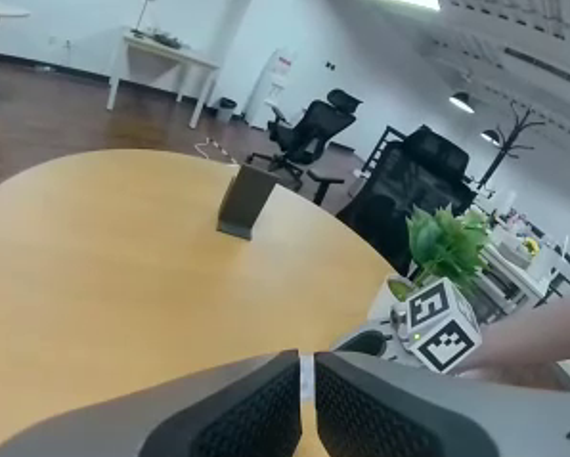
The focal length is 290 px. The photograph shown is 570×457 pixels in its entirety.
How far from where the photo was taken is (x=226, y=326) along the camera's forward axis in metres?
0.447

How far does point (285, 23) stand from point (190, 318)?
446.1 cm

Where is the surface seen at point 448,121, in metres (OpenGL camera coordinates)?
(3.288, 2.124, -5.019)

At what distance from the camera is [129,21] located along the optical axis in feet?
8.748

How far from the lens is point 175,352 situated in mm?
374

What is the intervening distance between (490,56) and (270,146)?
4178 millimetres

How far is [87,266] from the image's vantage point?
0.408 meters

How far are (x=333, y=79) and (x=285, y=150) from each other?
9.247 feet

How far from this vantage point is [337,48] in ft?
13.942

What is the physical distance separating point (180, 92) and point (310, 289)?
380.0 cm

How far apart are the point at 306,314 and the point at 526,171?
569.6cm

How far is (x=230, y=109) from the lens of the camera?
11.887ft

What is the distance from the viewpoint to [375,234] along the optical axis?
1.417 metres

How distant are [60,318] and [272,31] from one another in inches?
163.13

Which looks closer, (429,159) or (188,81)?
(429,159)

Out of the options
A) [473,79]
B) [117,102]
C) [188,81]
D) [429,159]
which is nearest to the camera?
[429,159]

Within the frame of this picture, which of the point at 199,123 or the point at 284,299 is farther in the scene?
the point at 199,123

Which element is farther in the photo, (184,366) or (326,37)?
(326,37)

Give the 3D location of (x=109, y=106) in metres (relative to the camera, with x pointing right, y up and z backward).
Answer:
(-1.748, 1.172, -2.473)

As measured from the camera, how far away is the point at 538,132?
12.799 ft

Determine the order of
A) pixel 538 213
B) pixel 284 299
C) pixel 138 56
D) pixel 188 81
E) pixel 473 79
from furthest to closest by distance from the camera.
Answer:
1. pixel 473 79
2. pixel 538 213
3. pixel 188 81
4. pixel 138 56
5. pixel 284 299

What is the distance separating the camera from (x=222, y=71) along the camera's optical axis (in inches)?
135.99

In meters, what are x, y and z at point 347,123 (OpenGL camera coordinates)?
(0.567, 0.966, -2.489)
